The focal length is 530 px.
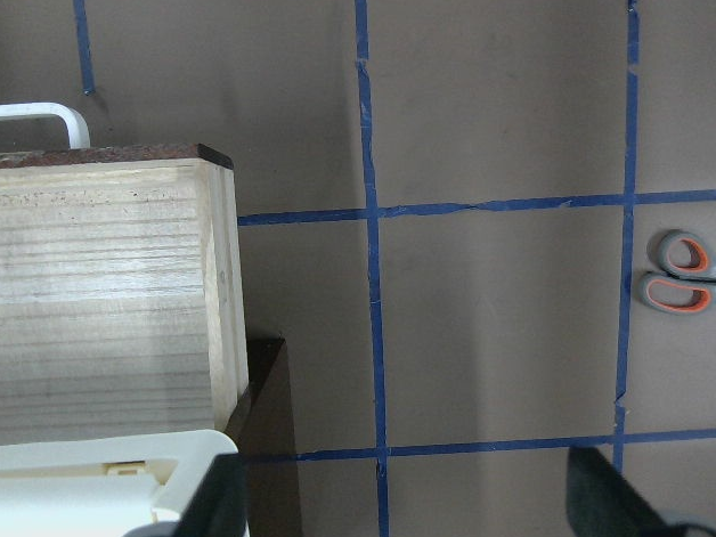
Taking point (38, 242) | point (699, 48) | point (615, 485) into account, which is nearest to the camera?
point (615, 485)

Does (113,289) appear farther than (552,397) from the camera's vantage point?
No

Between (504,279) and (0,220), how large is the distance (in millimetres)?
414

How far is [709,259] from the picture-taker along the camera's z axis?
19.50 inches

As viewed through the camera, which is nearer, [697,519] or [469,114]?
[469,114]

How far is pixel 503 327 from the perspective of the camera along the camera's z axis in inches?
20.04

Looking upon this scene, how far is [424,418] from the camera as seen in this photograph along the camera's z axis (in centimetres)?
52.5

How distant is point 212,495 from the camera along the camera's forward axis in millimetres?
121

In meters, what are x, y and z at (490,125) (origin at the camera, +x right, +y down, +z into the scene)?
(0.119, -0.128, 0.477)

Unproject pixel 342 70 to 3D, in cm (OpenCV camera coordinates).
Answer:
(-1.4, -17.5, 46.8)

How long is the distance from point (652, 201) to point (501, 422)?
255 millimetres

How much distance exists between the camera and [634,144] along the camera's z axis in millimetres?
480

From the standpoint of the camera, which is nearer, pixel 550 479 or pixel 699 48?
pixel 699 48

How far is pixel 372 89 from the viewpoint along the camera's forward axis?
471 millimetres

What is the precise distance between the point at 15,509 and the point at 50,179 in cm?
18.7

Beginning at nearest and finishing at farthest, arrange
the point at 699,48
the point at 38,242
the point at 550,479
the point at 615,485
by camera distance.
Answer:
the point at 615,485 → the point at 38,242 → the point at 699,48 → the point at 550,479

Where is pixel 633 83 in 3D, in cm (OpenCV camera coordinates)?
(24.6, -16.5, 47.1)

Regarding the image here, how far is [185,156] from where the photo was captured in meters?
0.304

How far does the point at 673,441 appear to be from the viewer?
1.743ft

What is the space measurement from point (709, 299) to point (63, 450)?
54.2 centimetres

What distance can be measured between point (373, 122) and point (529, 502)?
0.410 metres

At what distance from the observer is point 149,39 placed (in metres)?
0.463

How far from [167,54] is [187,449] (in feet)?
1.133
